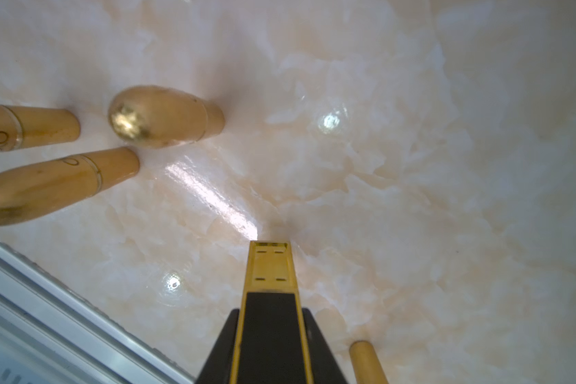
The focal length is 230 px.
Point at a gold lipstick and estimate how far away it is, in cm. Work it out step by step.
Location: (371, 374)
Endpoints: (356, 382), (383, 371)
Size in pixels = √((383 - 356)² + (382 - 371)²) = 29 px
Real size ≈ 1.8 cm
Distance = focal length · real size / size in pixels = 230 · 1.8 / 29 = 14.3 cm
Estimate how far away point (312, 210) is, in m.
0.140
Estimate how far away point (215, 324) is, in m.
0.168
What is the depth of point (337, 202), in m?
0.138
